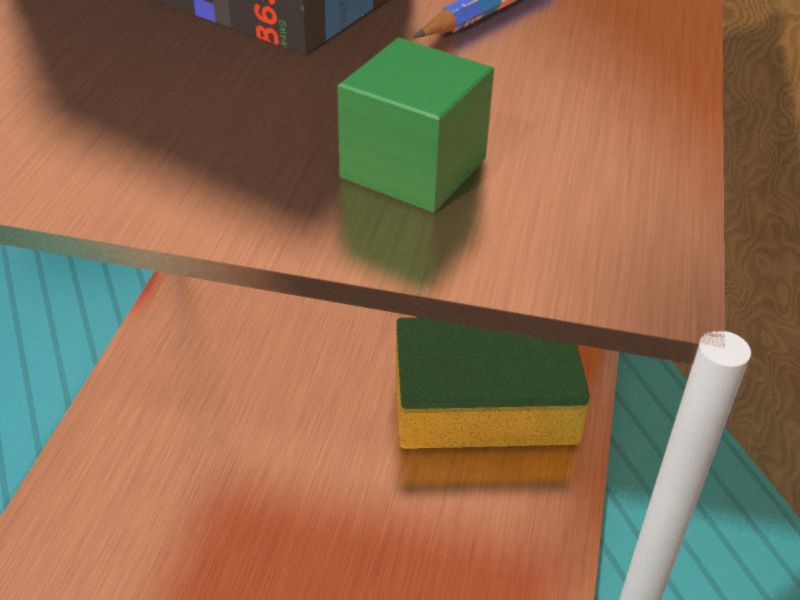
nearest to cam (the cube located at x=414, y=122|the sponge located at x=485, y=387) ... The cube.
the sponge located at x=485, y=387 to the cube located at x=414, y=122 dist ... 10.2 inches.
measured depth of the spot at x=516, y=578 ... 17.5 inches.
Distance (the spot at x=516, y=578, the spot at x=200, y=247) ... 10.4 inches.
front-most of the spot at x=423, y=474, the spot at x=629, y=286 ... The spot at x=629, y=286.
